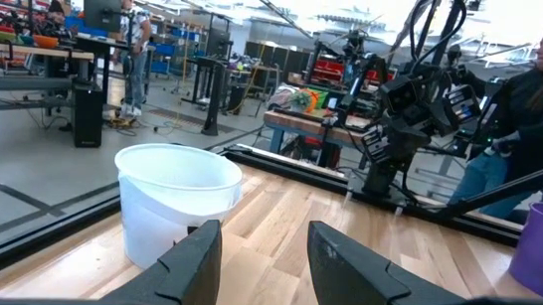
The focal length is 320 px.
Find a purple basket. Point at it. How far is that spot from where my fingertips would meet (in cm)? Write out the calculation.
Where the fingertips would meet: pixel (268, 237), depth ≈ 11.0 cm
Purple basket: pixel (531, 268), depth ≈ 49.1 cm
Ahead = object depth − fingertip depth = 49.1 − 11.0 = 38.1 cm
Right of the fingertips ≈ 44.1 cm
Down from the fingertips ≈ 11.5 cm
Total distance = √(ahead² + right² + down²) = √(38.1² + 44.1² + 11.5²) = 59.4 cm
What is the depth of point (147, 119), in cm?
477.4
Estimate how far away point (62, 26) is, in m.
3.70
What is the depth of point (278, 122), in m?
1.86
